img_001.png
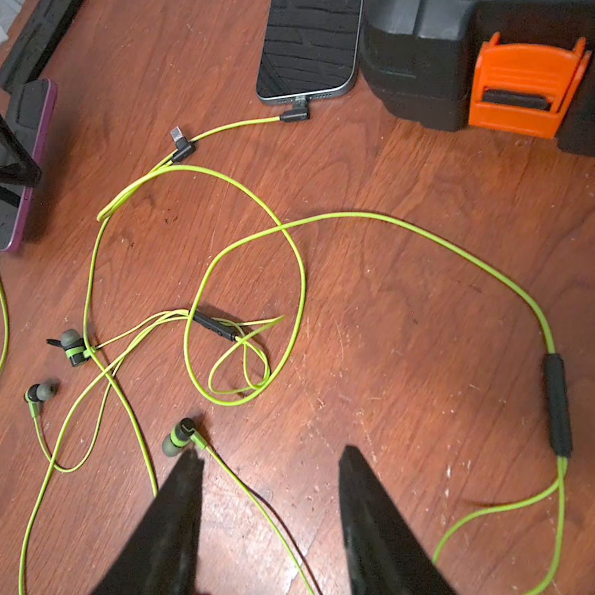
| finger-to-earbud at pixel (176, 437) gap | 13.1 centimetres |
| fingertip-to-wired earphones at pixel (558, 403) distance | 12.5 centimetres |
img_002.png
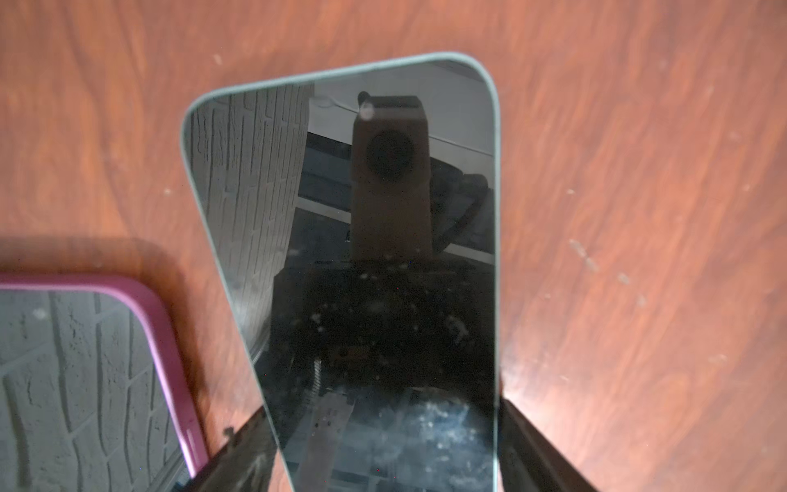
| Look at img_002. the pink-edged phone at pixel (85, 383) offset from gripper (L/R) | 10.3 centimetres left |
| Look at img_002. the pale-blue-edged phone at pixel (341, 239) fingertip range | 5.9 centimetres |
